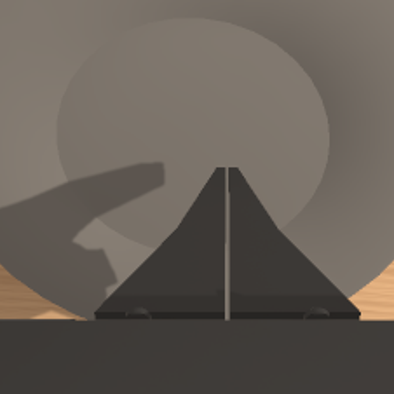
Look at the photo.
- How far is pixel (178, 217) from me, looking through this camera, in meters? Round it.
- 0.20 m
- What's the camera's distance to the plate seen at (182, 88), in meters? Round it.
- 0.17 m
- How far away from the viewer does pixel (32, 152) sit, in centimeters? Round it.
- 18 cm
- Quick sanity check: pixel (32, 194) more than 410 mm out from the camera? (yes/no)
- no
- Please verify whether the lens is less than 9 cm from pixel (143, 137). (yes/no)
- no
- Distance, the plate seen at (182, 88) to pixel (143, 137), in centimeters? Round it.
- 2 cm
